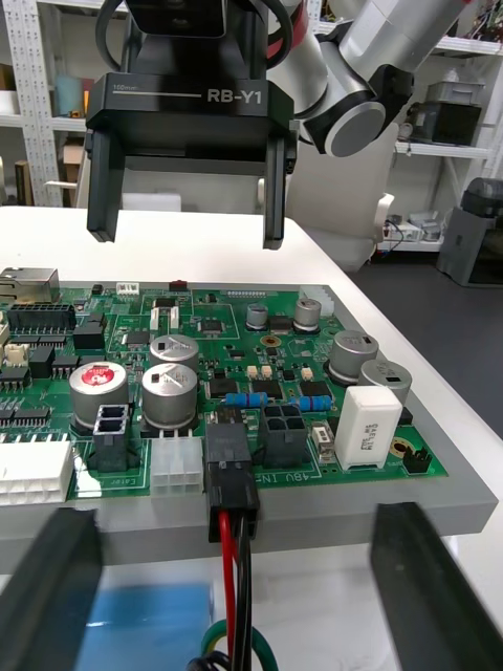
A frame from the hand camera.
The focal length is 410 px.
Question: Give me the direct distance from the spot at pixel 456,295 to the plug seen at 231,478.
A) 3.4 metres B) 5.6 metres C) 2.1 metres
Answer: A) 3.4 metres

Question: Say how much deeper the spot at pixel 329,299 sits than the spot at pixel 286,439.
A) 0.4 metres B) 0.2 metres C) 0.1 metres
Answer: C) 0.1 metres

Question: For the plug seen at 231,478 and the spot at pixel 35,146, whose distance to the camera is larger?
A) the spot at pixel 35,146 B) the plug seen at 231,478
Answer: A) the spot at pixel 35,146

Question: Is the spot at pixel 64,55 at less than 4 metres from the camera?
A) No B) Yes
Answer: B) Yes

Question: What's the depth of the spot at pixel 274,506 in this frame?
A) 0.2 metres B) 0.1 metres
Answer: B) 0.1 metres

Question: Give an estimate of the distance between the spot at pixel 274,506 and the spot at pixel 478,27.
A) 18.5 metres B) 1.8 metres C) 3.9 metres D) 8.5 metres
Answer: C) 3.9 metres

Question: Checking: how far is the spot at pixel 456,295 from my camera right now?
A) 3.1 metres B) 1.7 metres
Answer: A) 3.1 metres

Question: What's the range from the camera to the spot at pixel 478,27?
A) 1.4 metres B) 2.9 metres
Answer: B) 2.9 metres

